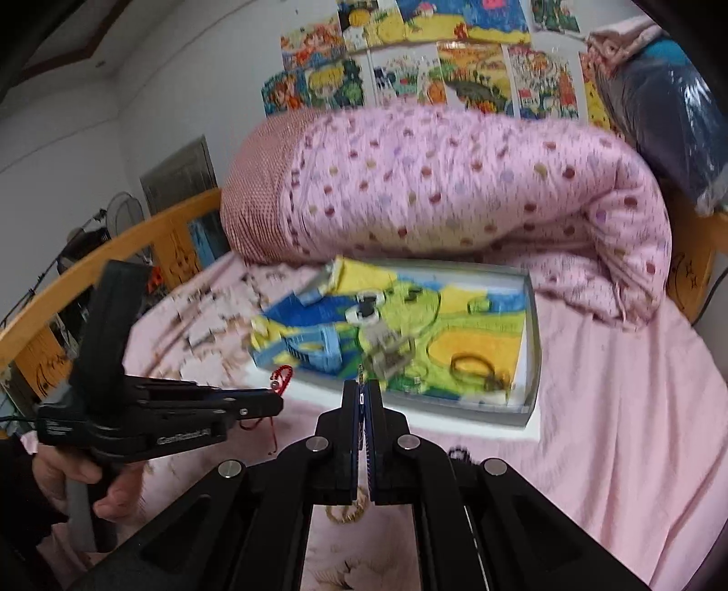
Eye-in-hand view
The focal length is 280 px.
<question>Can you tell how far the point at (182,108) is from the camera?</question>
<answer>approx. 1.099 meters</answer>
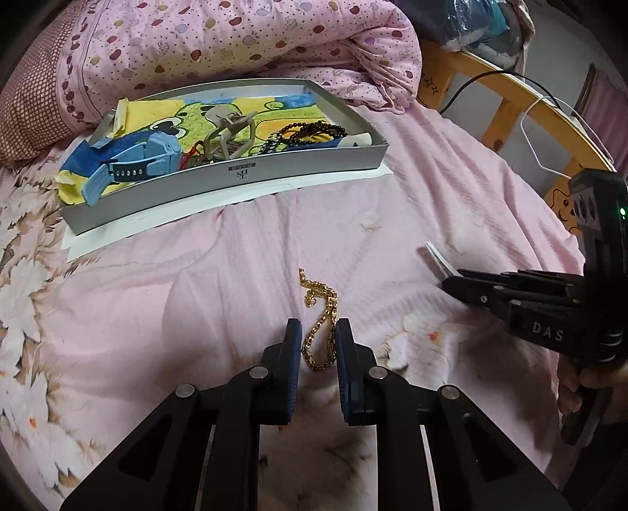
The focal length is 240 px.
<question>Can you tell how far the point at (343,223) is from the camera?</question>
<answer>approx. 0.203 meters</answer>
